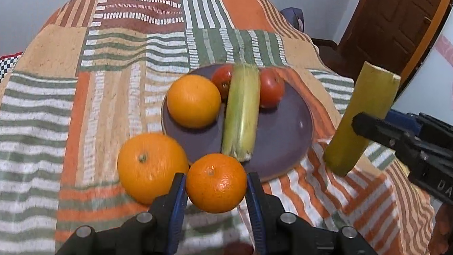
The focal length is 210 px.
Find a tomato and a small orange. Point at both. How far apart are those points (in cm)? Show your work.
Tomato: at (272, 84), depth: about 25.1 cm
Small orange: at (216, 184), depth: about 9.7 cm
Offset in the image plane: about 10.6 cm
Depth offset = 25.1 - 9.7 = 15.4 cm
Distance = sqrt(offset in the image plane^2 + depth offset^2) = sqrt(10.6^2 + 15.4^2) = 18.7 cm
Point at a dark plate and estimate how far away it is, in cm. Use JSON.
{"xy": [283, 141], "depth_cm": 24.3}
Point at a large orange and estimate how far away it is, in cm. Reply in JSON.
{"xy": [150, 160], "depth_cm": 16.4}
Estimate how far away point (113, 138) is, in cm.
21.9
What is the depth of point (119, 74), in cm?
29.7
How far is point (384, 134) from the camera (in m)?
0.113
